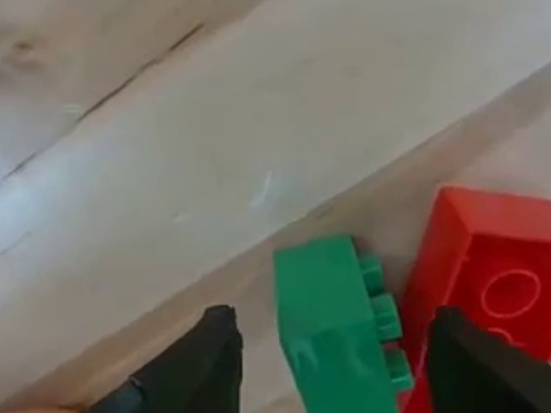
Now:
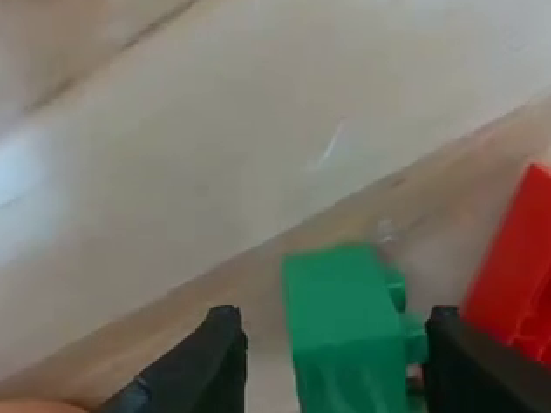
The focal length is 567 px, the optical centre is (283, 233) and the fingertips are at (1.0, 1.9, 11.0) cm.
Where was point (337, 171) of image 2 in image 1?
[276, 204]
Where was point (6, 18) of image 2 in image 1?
out of view
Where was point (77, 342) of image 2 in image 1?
[72, 359]
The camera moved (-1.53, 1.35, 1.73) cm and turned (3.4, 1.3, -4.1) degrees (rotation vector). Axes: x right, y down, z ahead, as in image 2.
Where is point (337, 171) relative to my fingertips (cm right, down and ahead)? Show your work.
Match in image 1: (276, 204)
Lens distortion: small
Without the rotation = (276, 204) rotated by (-3.4, -1.3, 4.1) degrees = (264, 237)
Shift in x = 264 - 337 = -73 px
Pixels from centre = 264 - 283 = -19 px
Depth = (focal length * move right - pixels from centre * move ahead) / shift = (567 * (-1.53) - (-19) * 1.73) / (-73) = (-867.51 - (-32.87)) / (-73) = -834.64 / (-73) = 11.4 cm
Right of the camera = (x - centre x) * depth / focal length = (337 - 283) * 11.4 / 567 = 1.1 cm
Down from the camera = (y - centre y) * depth / focal length = (171 - 233) * 11.4 / 567 = -1.2 cm
Offset = (right, down, depth) - fingertips = (1.1, -1.2, 11.4) - (1.0, 1.9, 11.0) = (0.1, -3.1, 0.4) cm
Between the fingers? no
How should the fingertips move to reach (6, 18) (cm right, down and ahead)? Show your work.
Match in image 1: out of view, so can't triangulate
Depth: about 9.5 cm
Right of the camera = (x - centre x) * depth / focal length = (6 - 283) * 9.5 / 567 = -4.6 cm
Down from the camera = (y - centre y) * depth / focal length = (18 - 233) * 9.5 / 567 = -3.6 cm
Offset = (right, down, depth) - fingertips = (-4.6, -3.6, 9.5) - (1.0, 1.9, 11.0) = (-5.6, -5.5, -1.5) cm
Between the fingers? no
